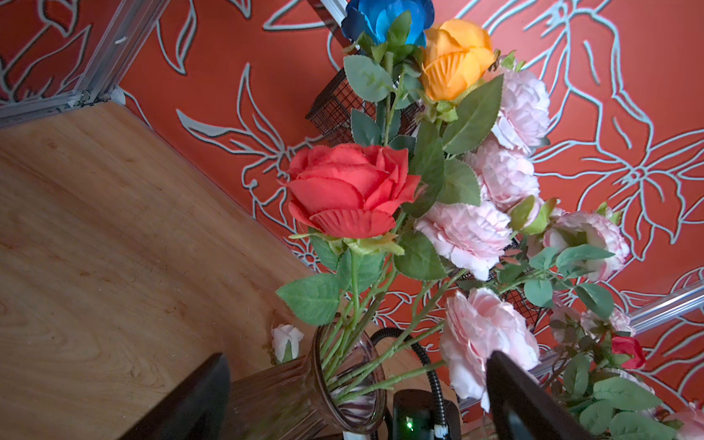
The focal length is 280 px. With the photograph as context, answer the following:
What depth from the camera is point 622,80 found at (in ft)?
1.554

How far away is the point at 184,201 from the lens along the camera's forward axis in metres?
0.497

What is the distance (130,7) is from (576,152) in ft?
2.696

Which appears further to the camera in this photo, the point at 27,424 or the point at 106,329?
the point at 106,329

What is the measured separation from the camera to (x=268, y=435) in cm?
27.1

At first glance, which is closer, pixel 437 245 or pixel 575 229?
pixel 437 245

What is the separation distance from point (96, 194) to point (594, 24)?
2.600 ft

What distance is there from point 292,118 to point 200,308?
34.2 centimetres

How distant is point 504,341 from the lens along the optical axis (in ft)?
0.631

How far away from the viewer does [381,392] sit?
0.924ft

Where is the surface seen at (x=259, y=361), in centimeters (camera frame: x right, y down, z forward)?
(-14.2, 20.3, 44.7)

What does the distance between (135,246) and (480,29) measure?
1.549ft

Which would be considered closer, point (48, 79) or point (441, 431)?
point (441, 431)

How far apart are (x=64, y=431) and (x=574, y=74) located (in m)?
0.794

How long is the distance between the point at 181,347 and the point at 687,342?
106.8 cm

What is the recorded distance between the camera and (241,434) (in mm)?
281

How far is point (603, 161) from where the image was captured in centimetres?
54.9

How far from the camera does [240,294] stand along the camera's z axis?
0.485 m

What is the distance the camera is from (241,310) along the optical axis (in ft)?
1.540

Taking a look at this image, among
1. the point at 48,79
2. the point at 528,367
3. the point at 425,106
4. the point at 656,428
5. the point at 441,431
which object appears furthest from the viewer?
the point at 48,79

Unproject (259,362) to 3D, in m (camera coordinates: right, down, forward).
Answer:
(-0.141, 0.204, 0.444)

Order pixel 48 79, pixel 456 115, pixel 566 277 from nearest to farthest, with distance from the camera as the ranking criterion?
1. pixel 456 115
2. pixel 566 277
3. pixel 48 79

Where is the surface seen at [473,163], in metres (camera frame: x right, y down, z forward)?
(0.107, -0.047, 0.245)
